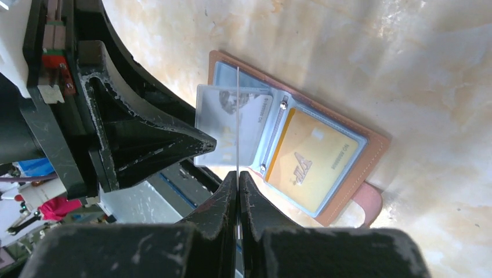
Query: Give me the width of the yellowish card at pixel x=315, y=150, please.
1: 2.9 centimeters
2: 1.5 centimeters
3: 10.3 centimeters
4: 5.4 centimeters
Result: 4
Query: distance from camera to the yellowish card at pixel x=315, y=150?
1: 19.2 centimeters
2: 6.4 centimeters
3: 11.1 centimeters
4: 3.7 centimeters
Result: 1
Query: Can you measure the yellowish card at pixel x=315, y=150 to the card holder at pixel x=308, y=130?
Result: 1.7 centimeters
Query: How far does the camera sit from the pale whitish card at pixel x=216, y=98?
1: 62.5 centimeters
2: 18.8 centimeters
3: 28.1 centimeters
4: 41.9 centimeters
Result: 2
